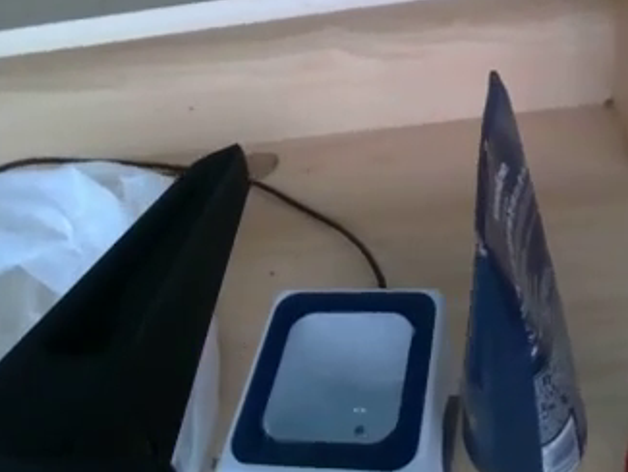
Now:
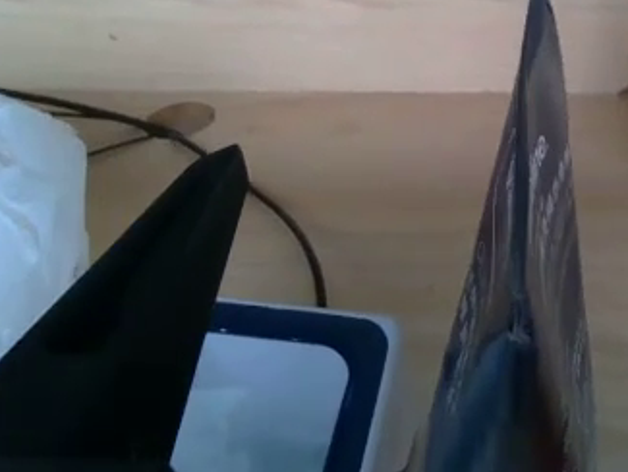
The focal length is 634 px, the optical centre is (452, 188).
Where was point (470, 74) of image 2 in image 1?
[479, 102]
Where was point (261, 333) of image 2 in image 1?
[348, 311]
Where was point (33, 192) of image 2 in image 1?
hidden
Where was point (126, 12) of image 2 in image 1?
[201, 87]
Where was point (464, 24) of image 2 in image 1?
[469, 63]
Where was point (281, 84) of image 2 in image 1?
[327, 128]
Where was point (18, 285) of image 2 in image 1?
hidden
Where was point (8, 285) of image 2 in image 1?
hidden
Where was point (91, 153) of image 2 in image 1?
hidden
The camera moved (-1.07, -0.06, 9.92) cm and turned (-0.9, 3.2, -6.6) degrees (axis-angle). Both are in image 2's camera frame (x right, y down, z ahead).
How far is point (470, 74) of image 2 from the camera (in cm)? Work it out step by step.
Same point in image 1: (479, 102)
Lens distortion: small
Corrected for the turn = (479, 102) rotated by (0.9, -3.2, 6.6) degrees = (454, 94)
Shift in y = 94 - 74 = 20 px
Pixels from centre = 94 - 188 = -94 px
Depth = (focal length * move down - pixels from centre * move ahead) / shift = (634 * (-0.06) - (-94) * 9.92) / 20 = (-38.04 - (-932.48)) / 20 = 894.44 / 20 = 44.7 cm
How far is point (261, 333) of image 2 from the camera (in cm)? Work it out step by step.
Same point in image 1: (348, 311)
Lens distortion: small
Corrected for the turn = (348, 311) rotated by (0.9, -3.2, 6.6) degrees = (299, 287)
Shift in y = 287 - 333 = -46 px
Pixels from centre = 287 - 188 = 99 px
Depth = (focal length * move down - pixels from centre * move ahead) / shift = (634 * (-0.06) - 99 * 9.92) / (-46) = (-38.04 - 982.08) / (-46) = -1020.12 / (-46) = 22.2 cm
